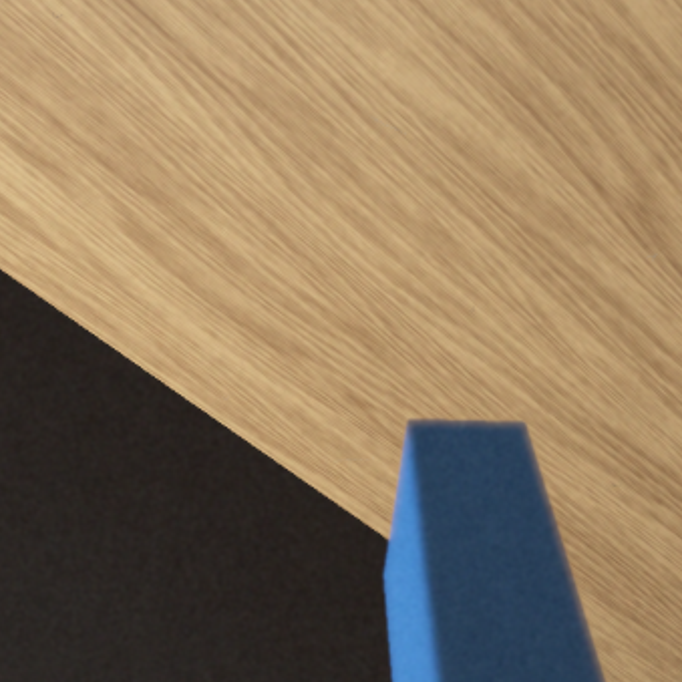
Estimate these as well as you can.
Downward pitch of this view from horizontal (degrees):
40 deg
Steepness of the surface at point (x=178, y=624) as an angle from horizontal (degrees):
90 deg
